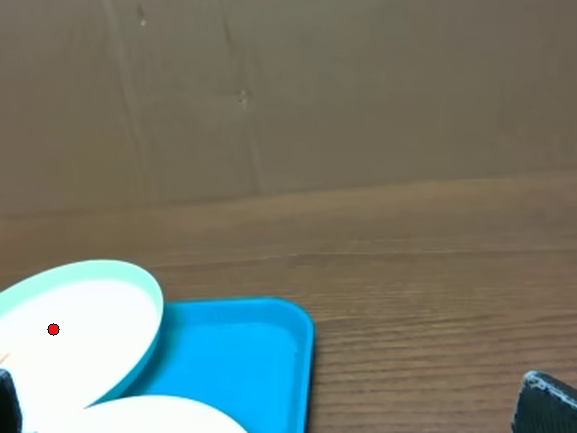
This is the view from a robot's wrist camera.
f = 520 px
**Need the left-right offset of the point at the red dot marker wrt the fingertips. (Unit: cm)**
18.4 left

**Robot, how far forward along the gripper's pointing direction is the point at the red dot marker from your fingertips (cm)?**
29.0

